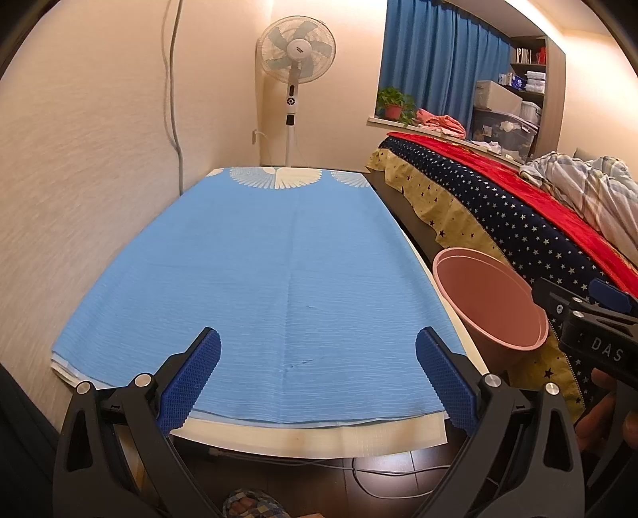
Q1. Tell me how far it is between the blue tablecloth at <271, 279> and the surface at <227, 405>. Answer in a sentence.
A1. The real-world distance between the blue tablecloth at <271, 279> and the surface at <227, 405> is approximately 16.4 centimetres.

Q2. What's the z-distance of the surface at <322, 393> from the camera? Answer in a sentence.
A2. The surface at <322, 393> has a depth from the camera of 18.2 centimetres.

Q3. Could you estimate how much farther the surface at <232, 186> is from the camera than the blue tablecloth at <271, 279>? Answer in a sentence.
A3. Along the viewing axis, the surface at <232, 186> lies beyond the blue tablecloth at <271, 279> by 26.2 centimetres.

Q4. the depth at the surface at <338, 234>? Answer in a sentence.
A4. From the look of it, the surface at <338, 234> is 40.3 centimetres from the camera.

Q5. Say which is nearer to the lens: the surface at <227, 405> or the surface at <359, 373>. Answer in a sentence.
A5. Between the surface at <227, 405> and the surface at <359, 373>, the one more in the foreground is the surface at <227, 405>.

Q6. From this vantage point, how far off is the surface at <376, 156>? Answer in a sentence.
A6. The estimated depth of the surface at <376, 156> from the camera is 119.4 centimetres.

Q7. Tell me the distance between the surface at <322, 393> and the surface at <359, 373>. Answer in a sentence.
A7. Measured in 3D, the distance from the surface at <322, 393> to the surface at <359, 373> is 3.9 centimetres.

